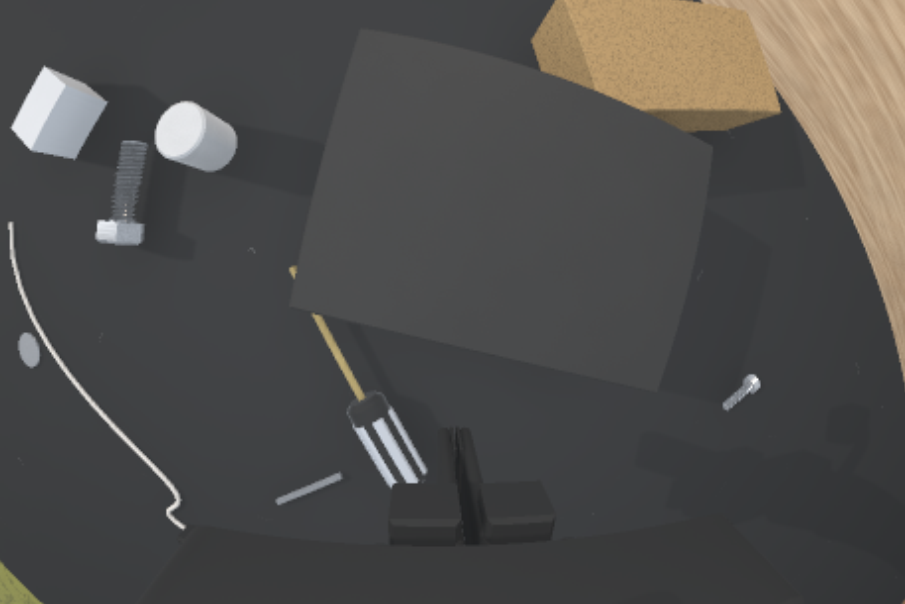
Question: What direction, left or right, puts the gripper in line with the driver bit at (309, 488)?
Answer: left

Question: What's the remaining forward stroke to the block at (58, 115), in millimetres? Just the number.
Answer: 41

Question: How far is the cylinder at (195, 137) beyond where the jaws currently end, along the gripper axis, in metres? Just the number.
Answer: 0.038

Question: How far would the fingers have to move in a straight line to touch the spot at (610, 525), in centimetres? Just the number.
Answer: 17.2

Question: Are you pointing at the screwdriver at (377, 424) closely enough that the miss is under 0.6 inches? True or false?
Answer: false

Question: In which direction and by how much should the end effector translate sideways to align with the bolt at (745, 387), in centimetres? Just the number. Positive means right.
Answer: 19.3

